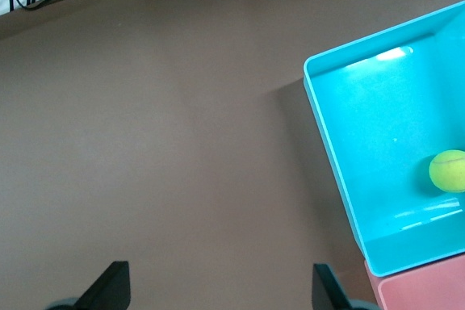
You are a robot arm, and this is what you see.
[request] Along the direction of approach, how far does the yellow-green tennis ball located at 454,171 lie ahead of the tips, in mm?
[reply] 291mm
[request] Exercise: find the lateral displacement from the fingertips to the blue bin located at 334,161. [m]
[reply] Right: 0.137m
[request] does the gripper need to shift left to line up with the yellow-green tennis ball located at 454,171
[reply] Nope
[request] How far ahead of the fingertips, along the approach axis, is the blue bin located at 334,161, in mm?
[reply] 266mm
